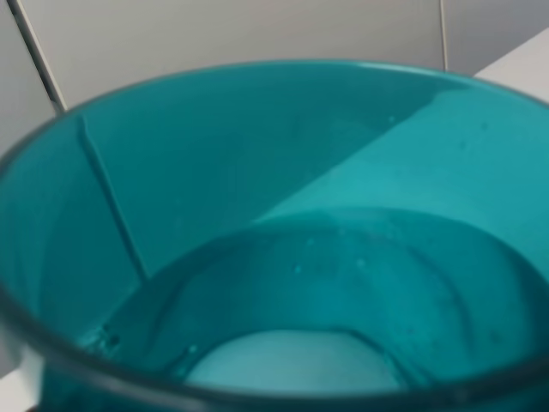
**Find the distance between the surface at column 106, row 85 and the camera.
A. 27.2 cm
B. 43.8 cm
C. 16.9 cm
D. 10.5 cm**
B

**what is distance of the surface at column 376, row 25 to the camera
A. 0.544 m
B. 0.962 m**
A

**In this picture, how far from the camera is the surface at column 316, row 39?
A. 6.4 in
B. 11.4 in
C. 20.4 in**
C

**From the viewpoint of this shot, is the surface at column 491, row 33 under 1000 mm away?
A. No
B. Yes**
B

